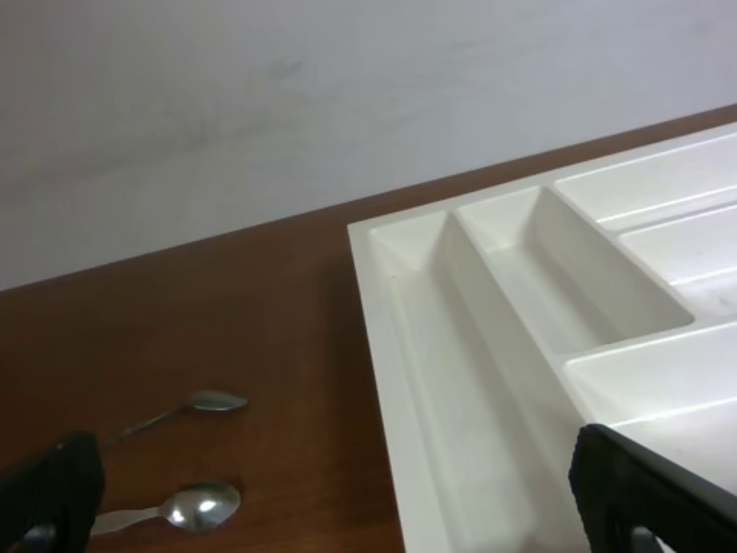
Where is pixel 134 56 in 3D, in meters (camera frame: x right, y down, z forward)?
(-0.244, -0.230, 0.504)

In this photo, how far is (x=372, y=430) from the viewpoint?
0.308 meters

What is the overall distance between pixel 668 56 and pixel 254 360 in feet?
1.818

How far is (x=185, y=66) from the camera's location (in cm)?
51.4

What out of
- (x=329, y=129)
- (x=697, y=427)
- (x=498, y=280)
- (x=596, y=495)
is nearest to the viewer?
(x=596, y=495)

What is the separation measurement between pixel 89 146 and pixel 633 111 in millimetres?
625

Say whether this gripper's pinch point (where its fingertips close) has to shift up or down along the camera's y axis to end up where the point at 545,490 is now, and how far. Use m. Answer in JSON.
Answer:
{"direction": "down", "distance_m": 0.077}

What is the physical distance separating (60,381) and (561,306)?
424 millimetres

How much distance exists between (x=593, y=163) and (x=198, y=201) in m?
0.424

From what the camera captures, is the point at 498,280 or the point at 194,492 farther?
the point at 498,280

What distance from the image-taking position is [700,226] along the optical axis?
1.197 feet

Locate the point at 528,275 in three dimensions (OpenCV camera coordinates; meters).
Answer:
(0.131, -0.001, 0.416)

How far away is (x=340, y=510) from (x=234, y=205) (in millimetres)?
417

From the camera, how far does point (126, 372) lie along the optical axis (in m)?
0.414

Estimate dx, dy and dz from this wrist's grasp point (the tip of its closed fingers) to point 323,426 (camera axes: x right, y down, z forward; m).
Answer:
(-0.023, 0.062, 0.225)

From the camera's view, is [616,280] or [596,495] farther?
[616,280]

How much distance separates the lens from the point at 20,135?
1.738 ft

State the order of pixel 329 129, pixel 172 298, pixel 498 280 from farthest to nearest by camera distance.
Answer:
pixel 329 129 → pixel 172 298 → pixel 498 280

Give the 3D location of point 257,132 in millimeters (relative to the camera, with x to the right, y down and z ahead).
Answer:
(-126, -162, 556)

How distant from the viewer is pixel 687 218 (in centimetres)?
36.5

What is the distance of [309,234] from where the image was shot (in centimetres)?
55.7

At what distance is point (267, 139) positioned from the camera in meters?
0.561

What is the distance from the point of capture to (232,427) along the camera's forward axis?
0.335 metres

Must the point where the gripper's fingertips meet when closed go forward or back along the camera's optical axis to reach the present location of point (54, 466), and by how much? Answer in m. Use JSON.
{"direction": "back", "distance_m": 0.017}

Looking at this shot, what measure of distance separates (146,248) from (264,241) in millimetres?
164

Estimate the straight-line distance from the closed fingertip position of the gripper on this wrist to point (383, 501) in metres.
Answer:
0.194

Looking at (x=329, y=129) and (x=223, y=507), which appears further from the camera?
(x=329, y=129)
